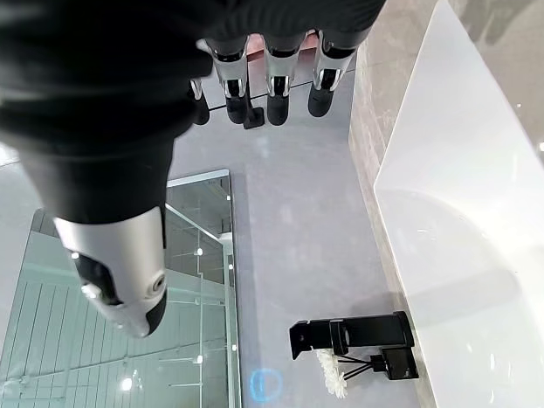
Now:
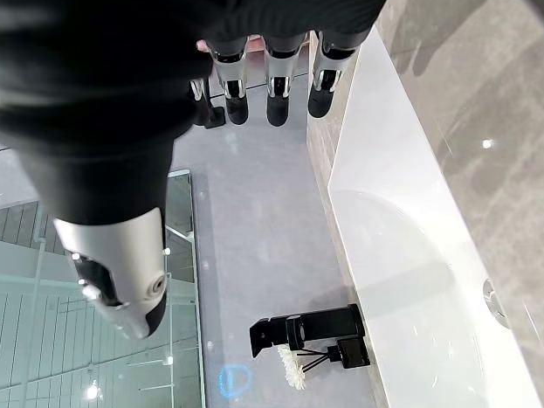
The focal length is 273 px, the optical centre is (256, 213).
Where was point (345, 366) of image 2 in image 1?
[390, 377]
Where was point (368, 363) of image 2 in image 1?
[415, 375]
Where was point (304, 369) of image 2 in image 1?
[345, 377]
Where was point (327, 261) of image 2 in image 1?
[370, 266]
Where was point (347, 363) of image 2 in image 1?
[391, 374]
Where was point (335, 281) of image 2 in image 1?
[379, 287]
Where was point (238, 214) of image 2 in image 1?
[275, 214]
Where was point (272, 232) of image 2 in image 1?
[310, 234]
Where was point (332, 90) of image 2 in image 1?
on the gripper
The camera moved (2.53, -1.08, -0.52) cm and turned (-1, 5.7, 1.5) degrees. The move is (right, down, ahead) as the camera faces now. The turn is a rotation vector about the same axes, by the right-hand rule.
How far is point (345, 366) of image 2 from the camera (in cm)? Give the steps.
Same point in image 1: (390, 377)
Lens distortion: small
Without the rotation = (390, 377) rotated by (1, -5.7, -1.5) degrees = (361, 361)
Shift in x = 361 - 345 = 16 px
Pixels from centre = 361 - 256 = 105 px
Depth = (focal length * move right - pixels from centre * move ahead) / shift = (273 * 2.53 - 105 * (-0.52)) / 16 = (690.69 - (-54.6)) / 16 = 745.29 / 16 = 46.6 cm
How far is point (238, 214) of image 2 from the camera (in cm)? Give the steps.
Same point in image 1: (275, 214)
Lens distortion: small
Without the rotation = (275, 214) rotated by (1, -5.7, -1.5) degrees = (248, 209)
Shift in x = 248 - 238 = 10 px
Pixels from centre = 248 - 256 = -8 px
Depth = (focal length * move right - pixels from centre * move ahead) / shift = (273 * 2.53 - (-8) * (-0.52)) / 10 = (690.69 - 4.16) / 10 = 686.53 / 10 = 68.7 cm
